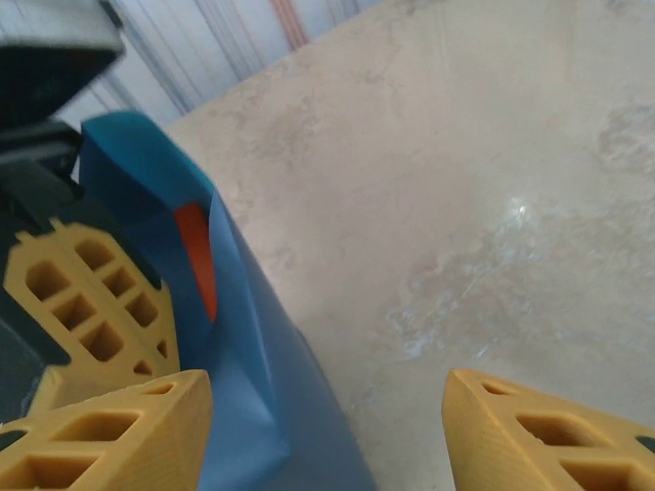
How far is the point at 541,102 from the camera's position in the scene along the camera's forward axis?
377mm

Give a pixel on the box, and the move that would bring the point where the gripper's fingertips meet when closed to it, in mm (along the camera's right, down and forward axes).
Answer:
(194, 261), offset (-59, -26, 88)

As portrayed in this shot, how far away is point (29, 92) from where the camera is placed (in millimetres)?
101

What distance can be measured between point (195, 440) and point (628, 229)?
30.4cm

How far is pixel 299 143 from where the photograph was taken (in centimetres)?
48.0

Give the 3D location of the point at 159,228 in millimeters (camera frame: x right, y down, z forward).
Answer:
(-83, -7, 200)

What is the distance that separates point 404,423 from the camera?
0.248m

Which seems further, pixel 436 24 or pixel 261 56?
pixel 261 56

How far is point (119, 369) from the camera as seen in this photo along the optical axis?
116mm

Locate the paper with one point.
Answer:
(256, 399)

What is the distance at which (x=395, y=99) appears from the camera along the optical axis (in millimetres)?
466

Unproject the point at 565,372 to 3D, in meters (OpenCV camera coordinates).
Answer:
(0.140, 0.076, 0.233)

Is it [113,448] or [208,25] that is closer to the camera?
[113,448]

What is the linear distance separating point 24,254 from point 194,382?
0.217 feet

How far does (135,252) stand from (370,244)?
228 mm

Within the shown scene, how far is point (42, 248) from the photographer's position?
0.375ft

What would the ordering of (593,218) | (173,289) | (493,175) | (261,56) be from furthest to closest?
(261,56), (493,175), (593,218), (173,289)

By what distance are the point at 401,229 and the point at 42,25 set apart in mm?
292

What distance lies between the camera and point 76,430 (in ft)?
0.226
